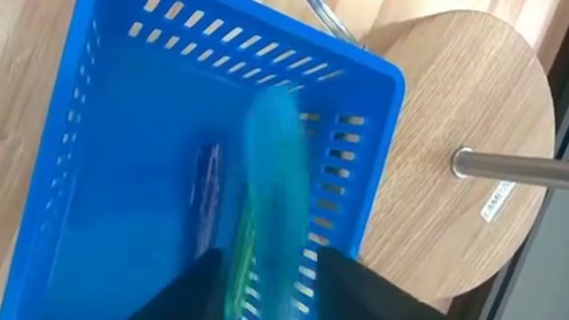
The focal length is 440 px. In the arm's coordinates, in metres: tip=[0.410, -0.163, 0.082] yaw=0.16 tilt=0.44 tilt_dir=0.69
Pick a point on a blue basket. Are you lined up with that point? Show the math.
Blue basket: pixel (140, 215)
Spot straight below the gripper: (176, 206)
Error right in the image ≈ -0.016 m
Error up in the image ≈ -0.004 m
Image right, in the arm's axes = (cos(yaw), sin(yaw)) = (cos(0.16), sin(0.16)) = (0.987, 0.159)
Image up, in the arm's axes = (-sin(yaw), cos(yaw)) = (-0.159, 0.987)
Move = error right * image right + error up * image up = -0.016 * (0.987, 0.159) + (-0.004) * (-0.159, 0.987) = (-0.015, -0.006) m
New position = tip + move = (0.410, -0.163) + (-0.015, -0.006) = (0.395, -0.169) m
Length of the move = sqrt((-0.015)^2 + (-0.006)^2) = 0.016 m
Lined up (within 0.02 m)? 0.016 < 0.02, so yes
